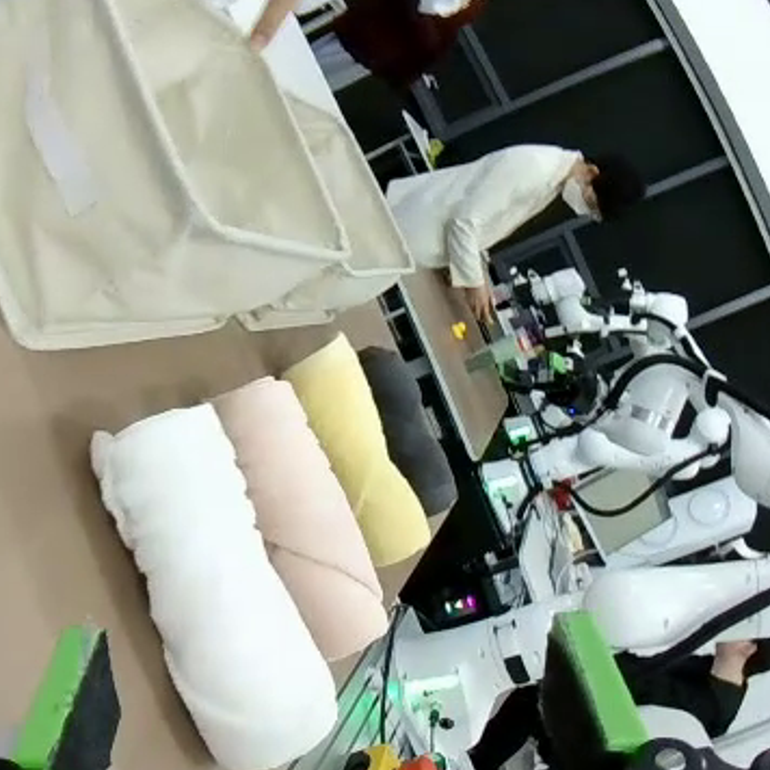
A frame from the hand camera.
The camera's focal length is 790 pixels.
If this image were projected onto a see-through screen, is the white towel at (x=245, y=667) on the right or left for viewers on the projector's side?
left

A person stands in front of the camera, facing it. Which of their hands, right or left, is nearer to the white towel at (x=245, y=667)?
right

